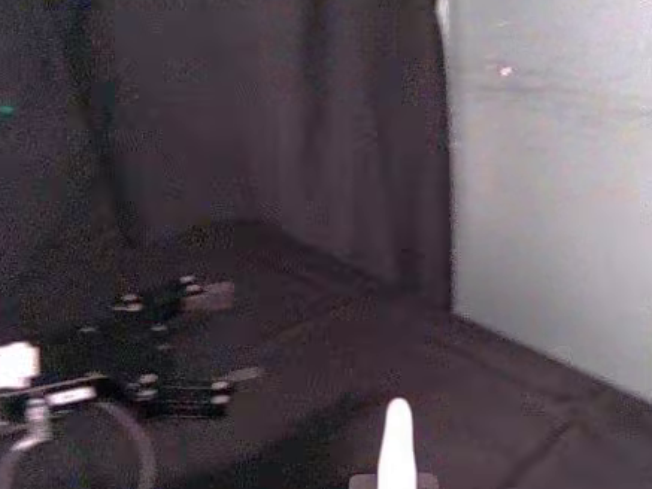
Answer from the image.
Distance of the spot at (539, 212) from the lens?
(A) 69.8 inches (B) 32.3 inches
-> B
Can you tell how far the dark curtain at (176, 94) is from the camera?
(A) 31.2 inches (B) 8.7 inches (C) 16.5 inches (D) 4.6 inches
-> A
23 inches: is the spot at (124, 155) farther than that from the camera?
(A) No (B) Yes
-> B
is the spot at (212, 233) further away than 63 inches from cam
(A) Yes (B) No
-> B
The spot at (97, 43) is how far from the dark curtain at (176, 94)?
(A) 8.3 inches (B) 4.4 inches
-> B
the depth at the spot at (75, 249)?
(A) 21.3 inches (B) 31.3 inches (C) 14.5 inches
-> B
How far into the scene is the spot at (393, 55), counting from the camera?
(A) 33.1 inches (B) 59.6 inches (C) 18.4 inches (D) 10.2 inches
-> A
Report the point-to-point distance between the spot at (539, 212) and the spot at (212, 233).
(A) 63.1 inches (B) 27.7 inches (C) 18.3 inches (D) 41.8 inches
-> C
